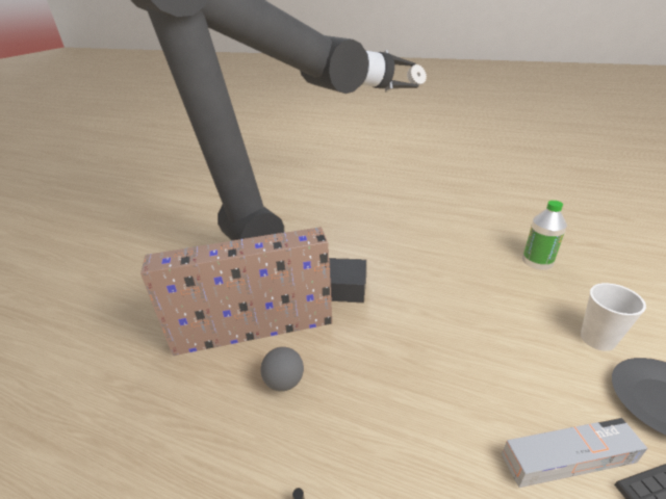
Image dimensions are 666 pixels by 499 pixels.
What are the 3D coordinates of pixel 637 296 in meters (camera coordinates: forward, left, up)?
(0.696, -0.524, -0.081)

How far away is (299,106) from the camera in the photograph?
6.956 feet

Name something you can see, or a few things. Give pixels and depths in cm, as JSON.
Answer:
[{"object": "box", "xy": [348, 280], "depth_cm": 83.9}, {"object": "ball", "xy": [282, 368], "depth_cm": 64.3}, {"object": "bottle", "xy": [545, 237], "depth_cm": 87.8}]

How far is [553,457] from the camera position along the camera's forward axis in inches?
21.08

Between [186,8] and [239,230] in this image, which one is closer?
[186,8]

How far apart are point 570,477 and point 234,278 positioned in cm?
57.4

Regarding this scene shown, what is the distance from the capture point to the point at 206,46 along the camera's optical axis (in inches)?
25.50

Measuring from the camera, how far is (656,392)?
0.649 meters

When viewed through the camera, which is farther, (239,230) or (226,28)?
(239,230)

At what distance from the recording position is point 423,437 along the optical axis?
607 millimetres

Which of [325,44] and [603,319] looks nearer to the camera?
[603,319]

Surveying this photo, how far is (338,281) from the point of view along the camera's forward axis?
2.746 ft

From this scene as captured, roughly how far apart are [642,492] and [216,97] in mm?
840

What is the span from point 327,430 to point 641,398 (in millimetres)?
500

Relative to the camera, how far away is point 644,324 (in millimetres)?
774

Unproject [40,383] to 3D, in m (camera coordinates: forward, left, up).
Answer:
(0.716, 0.518, -0.237)

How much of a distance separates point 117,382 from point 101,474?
0.167 metres

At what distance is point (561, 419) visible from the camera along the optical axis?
62.1cm
